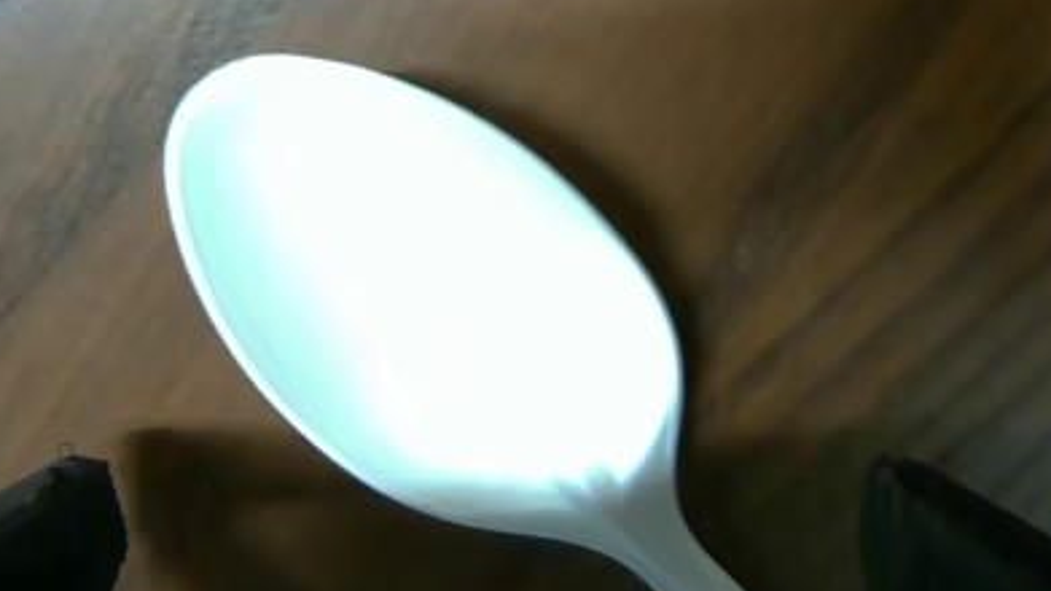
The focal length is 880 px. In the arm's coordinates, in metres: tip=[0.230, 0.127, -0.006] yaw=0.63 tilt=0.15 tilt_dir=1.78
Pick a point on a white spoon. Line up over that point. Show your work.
White spoon: pixel (434, 304)
Spot straight below the gripper: (467, 476)
Offset right in the picture: about -0.004 m
Offset up in the picture: about 0.022 m
Picture right, in the arm's axes = (cos(yaw), sin(yaw)) = (cos(0.63), sin(0.63)) = (0.808, 0.589)
Picture up, in the arm's axes = (-sin(yaw), cos(yaw)) = (-0.589, 0.808)
Move = offset right * picture right + offset up * picture up = -0.004 * (0.808, 0.589) + 0.022 * (-0.589, 0.808) = (-0.016, 0.015) m
New position = tip + move = (0.230, 0.127) + (-0.016, 0.015) = (0.214, 0.142) m
Distance to move = sqrt((-0.016)^2 + 0.015^2) = 0.022 m
Lined up before moving (within 0.02 m)? 0.022 >= 0.02, so no
